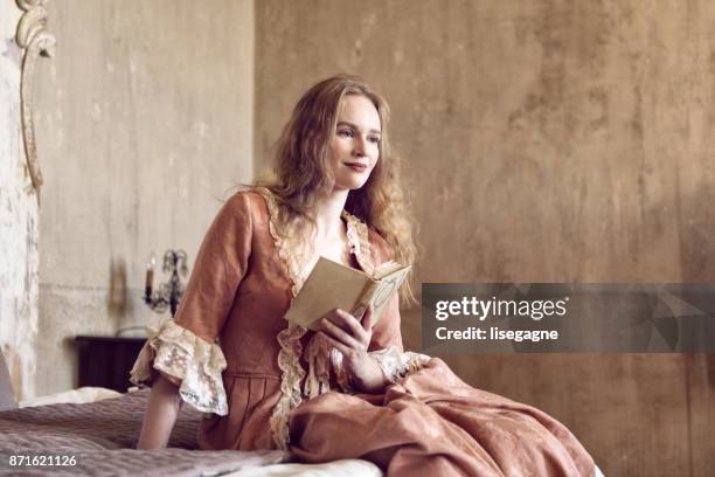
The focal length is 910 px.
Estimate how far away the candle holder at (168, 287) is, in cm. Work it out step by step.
Edge pixels: (173, 249), (157, 313)
Physical size ≈ 36.4 cm
Size in the image = √((173 − 157)² + (313 − 249)²) = 66 px
Distance = focal length × physical size / size in the image = 910 × 36.4 / 66 = 501.9 cm
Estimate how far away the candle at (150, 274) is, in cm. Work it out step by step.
Edge pixels: (152, 253), (147, 301)
Physical size ≈ 25.5 cm
Size in the image = √((152 − 147)² + (301 − 253)²) = 48 px
Distance = focal length × physical size / size in the image = 910 × 25.5 / 48 = 483.4 cm
